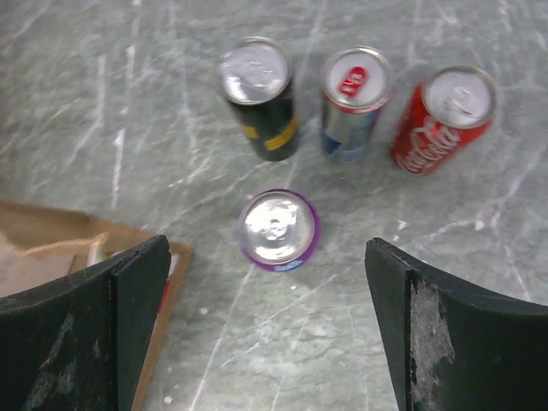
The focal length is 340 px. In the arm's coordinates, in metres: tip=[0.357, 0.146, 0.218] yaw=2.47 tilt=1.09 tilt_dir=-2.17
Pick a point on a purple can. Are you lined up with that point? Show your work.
Purple can: pixel (278, 223)
Spot straight below the gripper: (293, 253)
Offset right in the picture ~ -0.010 m
Offset up in the picture ~ 0.023 m
Picture right, in the arm's axes = (cos(yaw), sin(yaw)) = (cos(2.47), sin(2.47)) = (-0.783, 0.622)
Picture up, in the arm's axes = (-sin(yaw), cos(yaw)) = (-0.622, -0.783)
Move = offset right * picture right + offset up * picture up = -0.010 * (-0.783, 0.622) + 0.023 * (-0.622, -0.783) = (-0.006, -0.024) m
Target = tip + move = (0.357, 0.146) + (-0.006, -0.024) = (0.351, 0.122) m
Distance to move = sqrt((-0.006)**2 + (-0.024)**2) = 0.025 m
Lined up (within 0.02 m)? 0.025 >= 0.02, so no
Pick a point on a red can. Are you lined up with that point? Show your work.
Red can: pixel (451, 107)
Spot straight below the gripper: (293, 253)
Offset right in the picture ~ 0.121 m
Offset up in the picture ~ 0.110 m
Picture right, in the arm's axes = (cos(yaw), sin(yaw)) = (cos(2.47), sin(2.47)) = (-0.783, 0.622)
Picture up, in the arm's axes = (-sin(yaw), cos(yaw)) = (-0.622, -0.783)
Move = offset right * picture right + offset up * picture up = 0.121 * (-0.783, 0.622) + 0.110 * (-0.622, -0.783) = (-0.163, -0.011) m
Target = tip + move = (0.357, 0.146) + (-0.163, -0.011) = (0.194, 0.135) m
Distance to move = sqrt((-0.163)**2 + (-0.011)**2) = 0.163 m
Lined up (within 0.02 m)? 0.163 >= 0.02, so no
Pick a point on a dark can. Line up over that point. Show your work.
Dark can: pixel (255, 68)
Spot straight below the gripper: (293, 253)
Offset right in the picture ~ -0.024 m
Offset up in the picture ~ 0.129 m
Picture right, in the arm's axes = (cos(yaw), sin(yaw)) = (cos(2.47), sin(2.47)) = (-0.783, 0.622)
Picture up, in the arm's axes = (-sin(yaw), cos(yaw)) = (-0.622, -0.783)
Move = offset right * picture right + offset up * picture up = -0.024 * (-0.783, 0.622) + 0.129 * (-0.622, -0.783) = (-0.061, -0.116) m
Target = tip + move = (0.357, 0.146) + (-0.061, -0.116) = (0.296, 0.030) m
Distance to move = sqrt((-0.061)**2 + (-0.116)**2) = 0.131 m
Lined up to begin with (within 0.02 m)? 0.131 >= 0.02, so no
